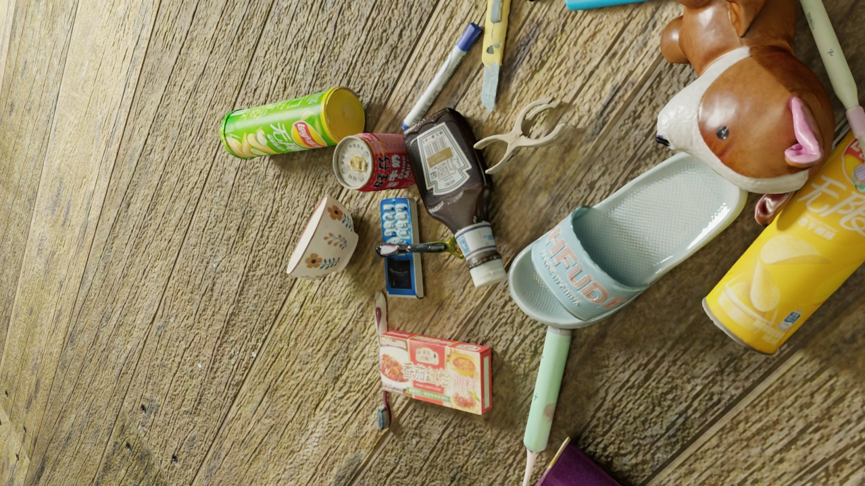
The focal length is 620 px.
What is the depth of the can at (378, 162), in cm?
71.7
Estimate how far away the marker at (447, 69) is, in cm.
70.0
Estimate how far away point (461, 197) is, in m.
0.652
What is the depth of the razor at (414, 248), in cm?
71.6
